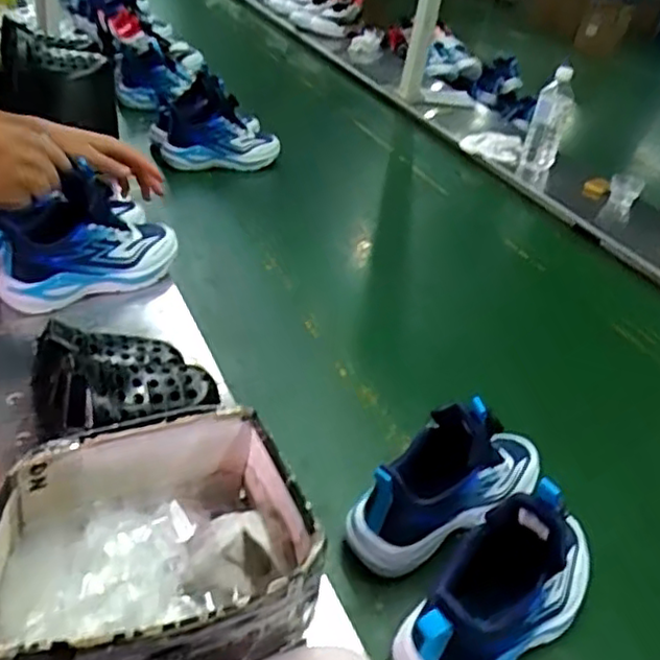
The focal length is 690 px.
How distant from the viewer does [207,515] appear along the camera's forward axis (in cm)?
54.7

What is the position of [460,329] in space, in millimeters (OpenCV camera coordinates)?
(246, -1, 1313)

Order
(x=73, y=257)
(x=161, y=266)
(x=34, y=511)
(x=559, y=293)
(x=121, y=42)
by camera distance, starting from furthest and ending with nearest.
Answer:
1. (x=121, y=42)
2. (x=559, y=293)
3. (x=161, y=266)
4. (x=73, y=257)
5. (x=34, y=511)

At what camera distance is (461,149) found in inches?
59.93

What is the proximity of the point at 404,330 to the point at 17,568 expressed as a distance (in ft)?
2.657

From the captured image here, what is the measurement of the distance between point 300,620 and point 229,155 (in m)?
0.971

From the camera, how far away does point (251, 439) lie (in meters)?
0.583

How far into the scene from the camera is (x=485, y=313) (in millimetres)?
1379

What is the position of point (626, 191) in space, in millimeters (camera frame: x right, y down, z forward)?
(580, -271, 1361)

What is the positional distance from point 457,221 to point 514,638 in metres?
1.094

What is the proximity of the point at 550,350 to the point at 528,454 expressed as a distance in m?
0.691

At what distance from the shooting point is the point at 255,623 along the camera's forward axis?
453 mm

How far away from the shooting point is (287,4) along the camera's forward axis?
2.175 metres

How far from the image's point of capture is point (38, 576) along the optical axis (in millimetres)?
488

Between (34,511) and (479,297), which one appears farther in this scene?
(479,297)

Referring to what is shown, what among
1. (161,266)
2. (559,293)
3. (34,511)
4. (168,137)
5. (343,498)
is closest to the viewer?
(34,511)

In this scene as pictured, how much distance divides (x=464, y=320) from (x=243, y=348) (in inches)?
23.33

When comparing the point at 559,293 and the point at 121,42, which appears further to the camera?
the point at 121,42

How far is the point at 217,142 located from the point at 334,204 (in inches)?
10.04

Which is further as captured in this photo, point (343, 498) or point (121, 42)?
point (121, 42)

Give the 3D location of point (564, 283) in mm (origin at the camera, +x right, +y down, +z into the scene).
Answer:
(483, -96, 1433)

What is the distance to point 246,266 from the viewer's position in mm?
1039

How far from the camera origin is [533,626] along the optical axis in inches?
21.48
